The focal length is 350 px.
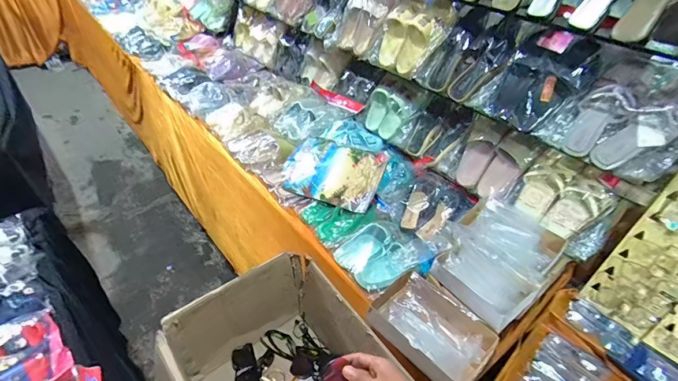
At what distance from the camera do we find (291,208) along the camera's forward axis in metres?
1.079

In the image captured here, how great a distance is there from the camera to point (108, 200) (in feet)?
6.275

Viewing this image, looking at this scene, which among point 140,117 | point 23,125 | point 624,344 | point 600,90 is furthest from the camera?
point 140,117

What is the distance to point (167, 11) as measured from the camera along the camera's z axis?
6.853 feet

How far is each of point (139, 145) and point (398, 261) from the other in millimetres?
2083

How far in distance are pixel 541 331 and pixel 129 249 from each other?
172.2cm

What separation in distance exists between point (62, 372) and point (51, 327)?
12.1cm

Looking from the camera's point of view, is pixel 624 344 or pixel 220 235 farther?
pixel 220 235

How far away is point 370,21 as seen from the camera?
1.130 m

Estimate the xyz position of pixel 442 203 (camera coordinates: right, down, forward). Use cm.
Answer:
(31.0, 3.9, 103.6)

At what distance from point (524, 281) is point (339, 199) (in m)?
0.537

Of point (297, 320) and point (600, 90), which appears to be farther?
point (297, 320)

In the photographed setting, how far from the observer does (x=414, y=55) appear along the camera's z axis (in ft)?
3.393

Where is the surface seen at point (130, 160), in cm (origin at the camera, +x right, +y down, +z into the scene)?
(-130.2, -18.9, 216.0)

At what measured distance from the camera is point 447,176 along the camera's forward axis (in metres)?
1.104

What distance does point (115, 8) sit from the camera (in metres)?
2.161

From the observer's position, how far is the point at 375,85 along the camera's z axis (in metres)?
1.282

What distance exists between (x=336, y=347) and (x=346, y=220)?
1.125ft

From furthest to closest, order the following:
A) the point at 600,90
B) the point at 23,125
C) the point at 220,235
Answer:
the point at 23,125 → the point at 220,235 → the point at 600,90

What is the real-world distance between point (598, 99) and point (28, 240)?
139.9 centimetres

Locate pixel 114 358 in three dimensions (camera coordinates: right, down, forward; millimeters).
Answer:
(-588, 438, 905)

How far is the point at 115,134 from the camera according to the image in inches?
93.37

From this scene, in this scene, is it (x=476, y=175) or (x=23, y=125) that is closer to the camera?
(x=476, y=175)
